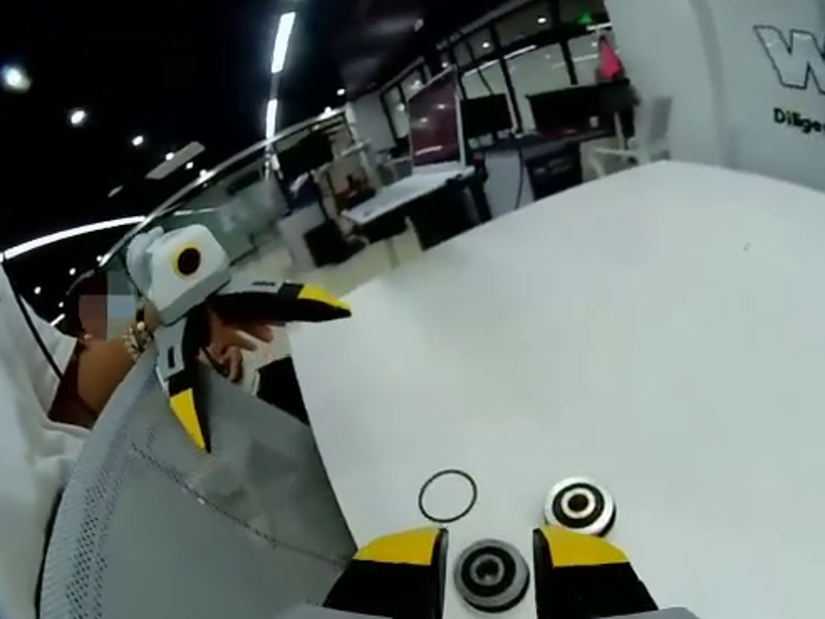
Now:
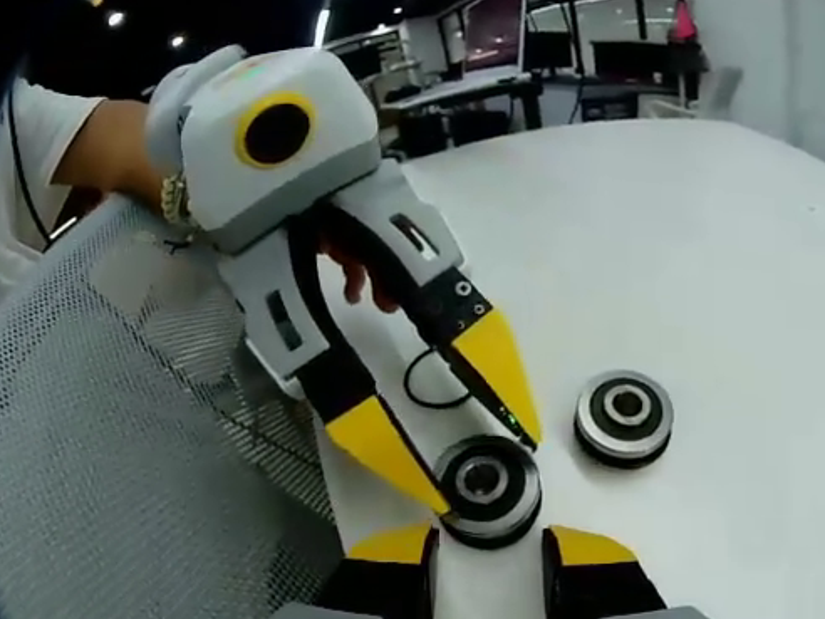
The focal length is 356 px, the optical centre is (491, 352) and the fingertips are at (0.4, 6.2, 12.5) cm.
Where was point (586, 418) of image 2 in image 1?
[550, 517]
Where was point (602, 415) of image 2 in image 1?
[561, 514]
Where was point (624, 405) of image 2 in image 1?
[576, 503]
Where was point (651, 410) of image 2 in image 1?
[595, 504]
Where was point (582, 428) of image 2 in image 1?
[549, 521]
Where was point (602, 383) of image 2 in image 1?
[560, 490]
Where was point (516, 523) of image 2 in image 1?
[513, 595]
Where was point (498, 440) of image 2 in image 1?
[494, 543]
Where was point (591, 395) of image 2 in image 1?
[552, 499]
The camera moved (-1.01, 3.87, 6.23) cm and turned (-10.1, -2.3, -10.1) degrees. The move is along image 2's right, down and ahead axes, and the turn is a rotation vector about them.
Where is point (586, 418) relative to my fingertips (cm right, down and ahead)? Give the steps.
Match in image 1: (550, 517)
Lens distortion: small
Corrected for the turn = (550, 517) rotated by (10.1, 2.3, 10.1) degrees = (538, 455)
Shift in x = 538 - 586 = -48 px
Pixels from centre = 538 - 491 = 47 px
Depth = (focal length · move right - pixels from centre · move ahead) / shift = (356 · (-1.01) - 47 · 6.23) / (-48) = (-359.56 - 292.81) / (-48) = -652.37 / (-48) = 13.6 cm
Right of the camera ≈ 3.8 cm
Down from the camera ≈ 2.6 cm
Offset = (right, down, depth) - fingertips = (3.8, 2.6, 13.6) - (0.4, 6.2, 12.5) = (3.4, -3.6, 1.1) cm
Is that point where the fingertips would close? no
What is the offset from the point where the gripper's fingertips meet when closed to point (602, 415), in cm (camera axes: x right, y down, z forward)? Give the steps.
Match in image 1: (561, 514)
Lens distortion: small
Corrected for the turn = (561, 514) rotated by (10.1, 2.3, 10.1) degrees = (548, 454)
Shift in x = 548 - 602 = -54 px
Pixels from centre = 548 - 491 = 57 px
Depth = (focal length · move right - pixels from centre · move ahead) / shift = (356 · (-1.01) - 57 · 6.23) / (-54) = (-359.56 - 355.11) / (-54) = -714.67 / (-54) = 13.2 cm
Right of the camera ≈ 4.3 cm
Down from the camera ≈ 2.4 cm
Offset = (right, down, depth) - fingertips = (4.3, 2.4, 13.2) - (0.4, 6.2, 12.5) = (3.9, -3.8, 0.7) cm
Is that point where the fingertips would close? no
